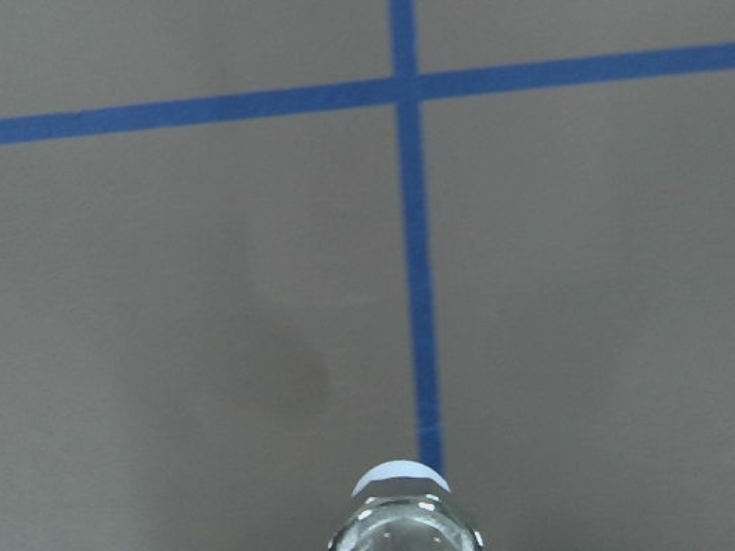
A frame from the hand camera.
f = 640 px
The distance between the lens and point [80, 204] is 26 centimeters.
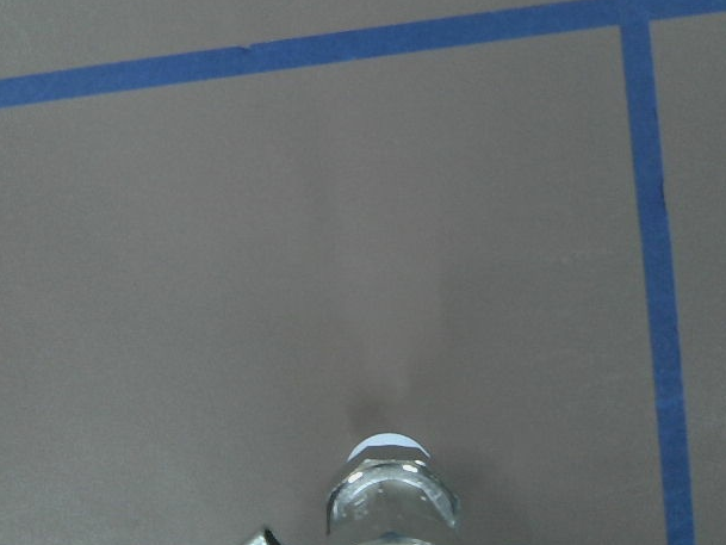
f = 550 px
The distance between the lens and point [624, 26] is 19 centimeters.
